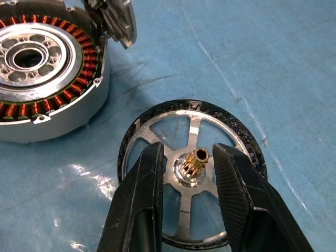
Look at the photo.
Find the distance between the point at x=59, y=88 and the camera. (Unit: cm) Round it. 12 cm
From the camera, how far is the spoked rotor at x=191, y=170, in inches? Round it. 4 in
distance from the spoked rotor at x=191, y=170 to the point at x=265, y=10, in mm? 210 mm
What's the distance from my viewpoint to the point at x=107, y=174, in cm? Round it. 12 cm
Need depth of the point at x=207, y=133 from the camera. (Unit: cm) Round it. 14 cm
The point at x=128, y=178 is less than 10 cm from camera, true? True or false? true
